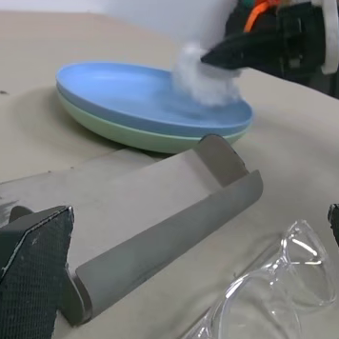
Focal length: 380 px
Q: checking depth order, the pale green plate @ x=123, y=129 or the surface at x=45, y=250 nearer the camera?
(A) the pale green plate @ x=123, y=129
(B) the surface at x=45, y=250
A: B
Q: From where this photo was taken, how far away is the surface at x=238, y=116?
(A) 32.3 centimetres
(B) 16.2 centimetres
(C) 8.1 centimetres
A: A
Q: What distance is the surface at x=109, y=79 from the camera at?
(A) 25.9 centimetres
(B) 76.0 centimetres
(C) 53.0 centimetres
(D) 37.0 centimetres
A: D
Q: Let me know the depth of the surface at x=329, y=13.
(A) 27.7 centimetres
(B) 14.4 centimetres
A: A
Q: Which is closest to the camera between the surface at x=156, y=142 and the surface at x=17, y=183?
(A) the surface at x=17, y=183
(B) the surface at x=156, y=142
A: A
